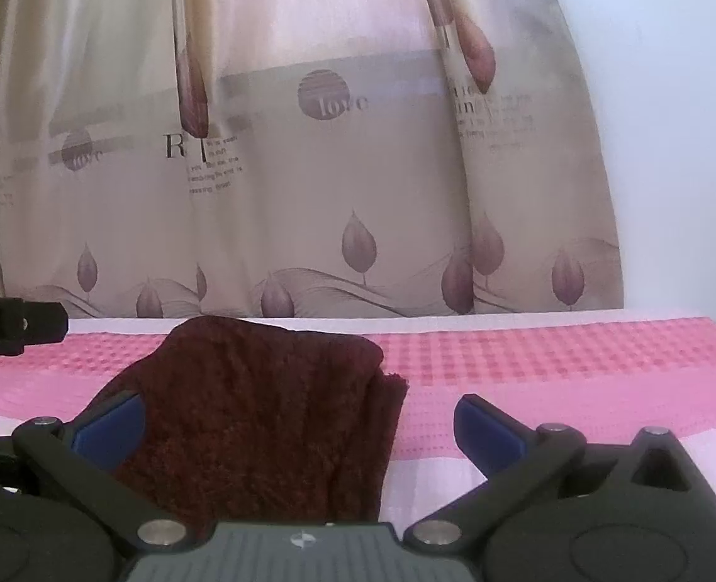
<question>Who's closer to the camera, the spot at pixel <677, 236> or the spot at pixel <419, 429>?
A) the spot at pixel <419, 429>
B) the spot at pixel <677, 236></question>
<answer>A</answer>
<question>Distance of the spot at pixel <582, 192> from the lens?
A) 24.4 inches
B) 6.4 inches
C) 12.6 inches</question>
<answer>A</answer>
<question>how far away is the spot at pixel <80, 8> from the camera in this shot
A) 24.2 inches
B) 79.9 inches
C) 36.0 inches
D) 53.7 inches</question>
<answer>A</answer>
